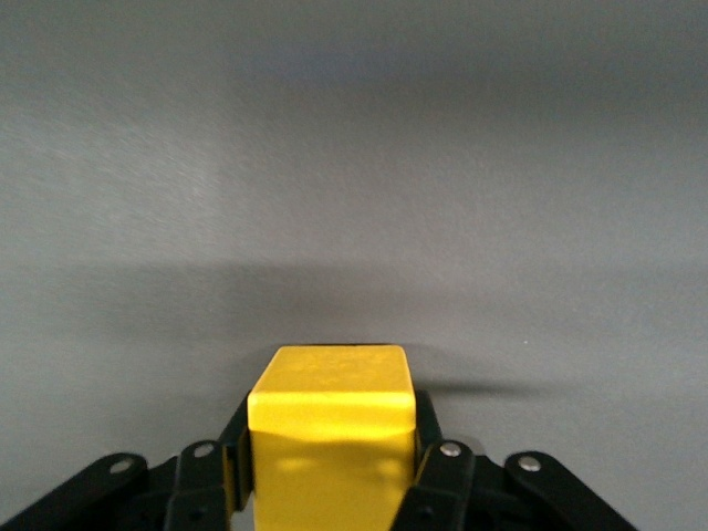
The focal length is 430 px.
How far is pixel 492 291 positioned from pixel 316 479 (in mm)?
98

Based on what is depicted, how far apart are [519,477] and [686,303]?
4.89 inches

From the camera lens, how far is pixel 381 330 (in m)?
0.18

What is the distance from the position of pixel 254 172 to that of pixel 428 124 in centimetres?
7.2

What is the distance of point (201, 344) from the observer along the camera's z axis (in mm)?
180

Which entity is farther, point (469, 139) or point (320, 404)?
point (469, 139)

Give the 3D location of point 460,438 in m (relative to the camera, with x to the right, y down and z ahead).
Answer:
(0.044, 0.073, 0.181)

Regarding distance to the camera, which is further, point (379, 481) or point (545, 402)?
point (545, 402)

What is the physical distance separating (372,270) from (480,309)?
4.7 centimetres

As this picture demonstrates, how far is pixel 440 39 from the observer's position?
0.17m

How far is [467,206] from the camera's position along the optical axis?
0.564 ft

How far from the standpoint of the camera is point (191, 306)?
0.586 feet

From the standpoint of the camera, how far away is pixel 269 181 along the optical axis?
0.566 feet

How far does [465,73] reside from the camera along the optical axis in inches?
6.57

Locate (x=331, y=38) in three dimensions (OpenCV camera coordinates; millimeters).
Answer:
(-10, -90, 167)

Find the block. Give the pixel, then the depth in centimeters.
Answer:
(330,426), 12.8 centimeters

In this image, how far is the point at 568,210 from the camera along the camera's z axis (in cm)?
17.1

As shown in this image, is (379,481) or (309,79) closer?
(379,481)
